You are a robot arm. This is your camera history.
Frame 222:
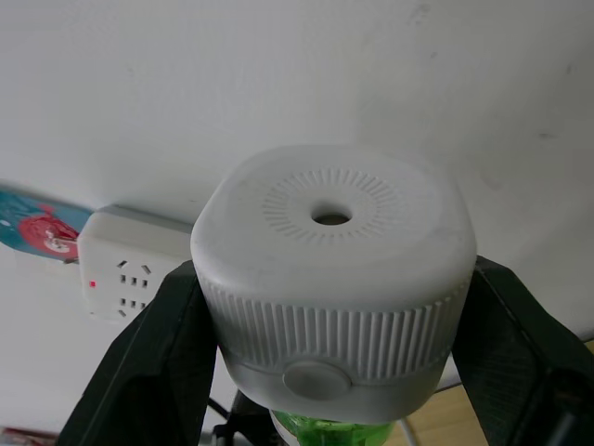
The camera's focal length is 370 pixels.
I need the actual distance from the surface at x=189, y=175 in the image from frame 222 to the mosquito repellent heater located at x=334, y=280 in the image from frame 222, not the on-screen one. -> about 17.5 centimetres
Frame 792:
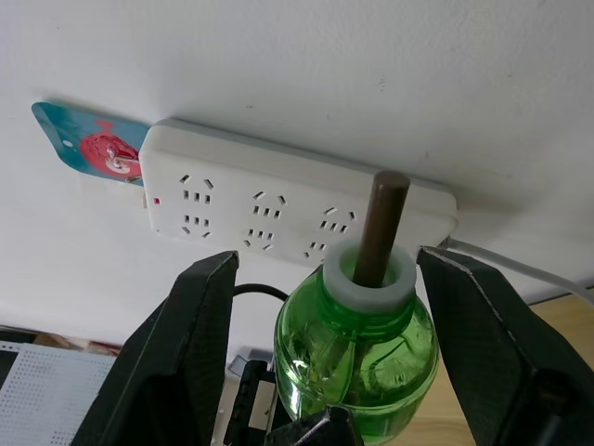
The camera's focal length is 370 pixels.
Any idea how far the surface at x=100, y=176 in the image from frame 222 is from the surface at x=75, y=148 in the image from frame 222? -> about 2.1 centimetres
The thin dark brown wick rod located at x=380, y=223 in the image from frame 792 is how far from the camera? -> about 7.3 centimetres
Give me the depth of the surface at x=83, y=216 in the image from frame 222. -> about 24.5 centimetres
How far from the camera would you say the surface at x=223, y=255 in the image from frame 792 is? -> about 9.9 centimetres
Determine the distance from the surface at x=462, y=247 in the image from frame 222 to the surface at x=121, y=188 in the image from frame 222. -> about 22.1 centimetres
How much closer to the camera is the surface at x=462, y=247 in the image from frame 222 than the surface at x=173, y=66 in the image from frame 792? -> 9.9 centimetres
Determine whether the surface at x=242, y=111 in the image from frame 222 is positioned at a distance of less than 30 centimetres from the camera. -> yes
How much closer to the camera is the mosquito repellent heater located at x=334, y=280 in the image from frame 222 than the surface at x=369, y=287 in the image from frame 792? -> 2.2 centimetres
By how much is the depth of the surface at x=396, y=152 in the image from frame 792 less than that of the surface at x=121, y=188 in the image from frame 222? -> 3.9 centimetres
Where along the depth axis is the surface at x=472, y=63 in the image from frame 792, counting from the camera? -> about 14.0 centimetres
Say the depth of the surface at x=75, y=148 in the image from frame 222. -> about 21.6 centimetres
